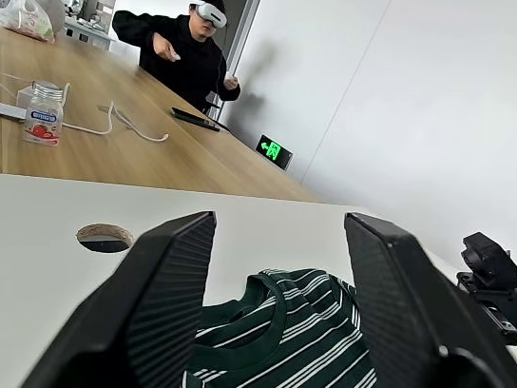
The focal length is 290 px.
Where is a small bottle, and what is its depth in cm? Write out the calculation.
Pixel: (44, 113)
Opposite edges: (39, 142), (50, 82)
Apparent size = sqrt((50 - 39)**2 + (142 - 82)**2) = 61 px
True size ~ 8.3 cm
Depth = focal length * true size / apparent size = 290 * 8.3 / 61 = 39.5 cm
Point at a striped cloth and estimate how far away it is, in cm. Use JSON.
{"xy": [280, 352], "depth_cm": 24.6}
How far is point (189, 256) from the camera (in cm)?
7.9
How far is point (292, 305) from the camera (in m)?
0.300
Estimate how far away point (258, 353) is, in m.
0.231
